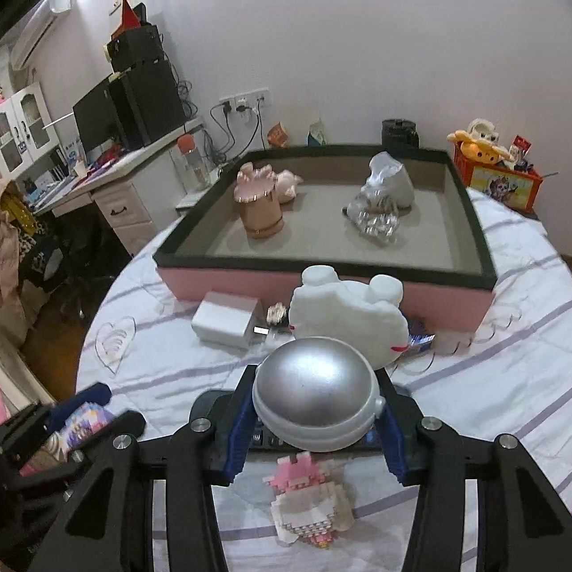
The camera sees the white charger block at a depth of 8.2 inches.
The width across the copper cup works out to 1.7 inches.
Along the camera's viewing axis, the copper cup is 10.1 inches out.
